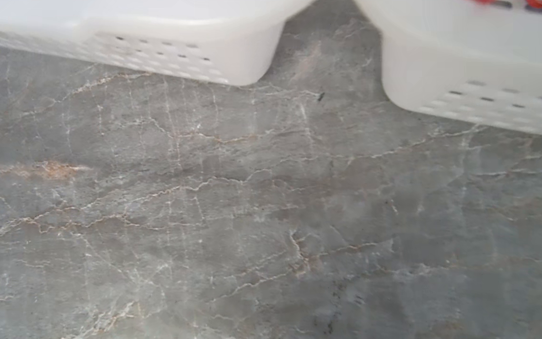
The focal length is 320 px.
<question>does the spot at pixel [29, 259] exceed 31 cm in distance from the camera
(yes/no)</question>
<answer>No.</answer>
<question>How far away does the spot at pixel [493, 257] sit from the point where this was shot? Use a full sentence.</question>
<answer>Relative to the camera, the spot at pixel [493, 257] sits at a depth of 16.3 cm.</answer>
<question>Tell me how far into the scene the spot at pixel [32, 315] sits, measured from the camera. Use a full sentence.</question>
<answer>The estimated depth of the spot at pixel [32, 315] from the camera is 16.2 cm.</answer>
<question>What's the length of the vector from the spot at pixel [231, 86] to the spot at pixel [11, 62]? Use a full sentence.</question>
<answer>The spot at pixel [11, 62] lies at a distance from the spot at pixel [231, 86] of about 15.5 cm.</answer>
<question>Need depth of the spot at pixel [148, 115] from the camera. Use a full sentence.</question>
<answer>The spot at pixel [148, 115] appears at a camera distance of 18.7 cm.</answer>
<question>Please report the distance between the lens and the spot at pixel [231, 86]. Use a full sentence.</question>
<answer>The estimated depth of the spot at pixel [231, 86] from the camera is 18.7 cm.</answer>
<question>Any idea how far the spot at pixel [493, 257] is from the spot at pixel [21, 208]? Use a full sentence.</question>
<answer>The estimated distance from the spot at pixel [21, 208] to the spot at pixel [493, 257] is 25.8 cm.</answer>
